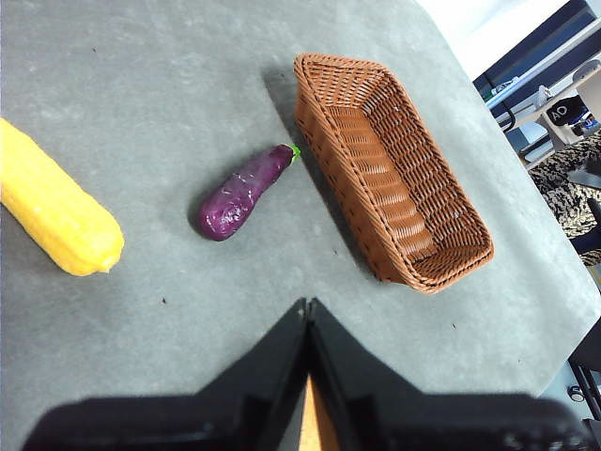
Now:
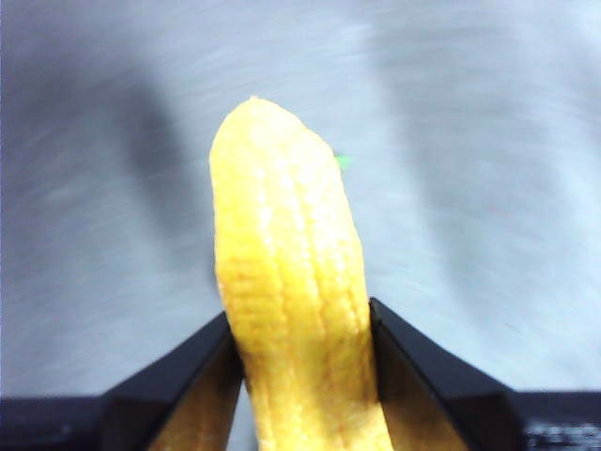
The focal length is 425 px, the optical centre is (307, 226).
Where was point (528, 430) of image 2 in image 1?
on the gripper
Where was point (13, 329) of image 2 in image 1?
out of view
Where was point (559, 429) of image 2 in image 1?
on the gripper
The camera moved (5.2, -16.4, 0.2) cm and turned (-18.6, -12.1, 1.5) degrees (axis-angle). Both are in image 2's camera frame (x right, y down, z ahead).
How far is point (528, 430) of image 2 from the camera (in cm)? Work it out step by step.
In image 1: it moves with the camera, so can't triangulate
Depth: about 8.8 cm
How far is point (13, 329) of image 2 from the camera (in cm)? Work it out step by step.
In image 1: out of view, so can't triangulate
Depth: about 29.0 cm
